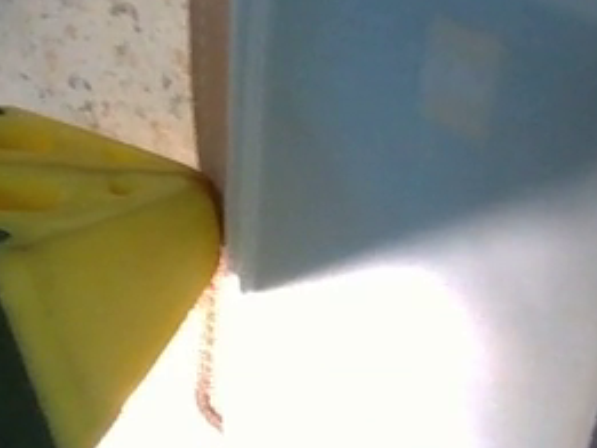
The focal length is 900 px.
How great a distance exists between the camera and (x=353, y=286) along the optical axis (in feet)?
0.36

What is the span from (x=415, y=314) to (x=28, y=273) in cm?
4.5

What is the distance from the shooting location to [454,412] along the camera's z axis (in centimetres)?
10.4

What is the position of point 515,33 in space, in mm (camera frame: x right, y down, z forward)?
(20, -18, 81)

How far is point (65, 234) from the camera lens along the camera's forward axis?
112mm

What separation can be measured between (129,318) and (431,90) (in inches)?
2.14

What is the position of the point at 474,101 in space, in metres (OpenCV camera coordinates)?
(0.017, -0.012, 0.087)

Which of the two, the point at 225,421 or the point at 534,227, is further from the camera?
the point at 225,421

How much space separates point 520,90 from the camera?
82mm

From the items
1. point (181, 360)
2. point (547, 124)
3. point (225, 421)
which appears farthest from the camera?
point (181, 360)

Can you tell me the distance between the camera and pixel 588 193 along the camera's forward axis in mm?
80

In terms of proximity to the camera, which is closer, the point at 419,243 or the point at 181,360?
the point at 419,243

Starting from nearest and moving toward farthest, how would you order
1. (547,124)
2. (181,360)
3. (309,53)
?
(547,124), (309,53), (181,360)

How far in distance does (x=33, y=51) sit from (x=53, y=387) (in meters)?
0.08

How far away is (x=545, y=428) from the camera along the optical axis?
9.4cm

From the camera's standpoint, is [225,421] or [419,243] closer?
[419,243]

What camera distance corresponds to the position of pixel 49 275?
0.359ft

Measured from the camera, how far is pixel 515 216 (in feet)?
0.29

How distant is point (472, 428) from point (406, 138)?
3.4 cm

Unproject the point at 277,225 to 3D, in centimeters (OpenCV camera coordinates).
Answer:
(-0.2, 0.0, 11.9)

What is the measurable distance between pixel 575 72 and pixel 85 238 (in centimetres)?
6.4

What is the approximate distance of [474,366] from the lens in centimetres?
9.9
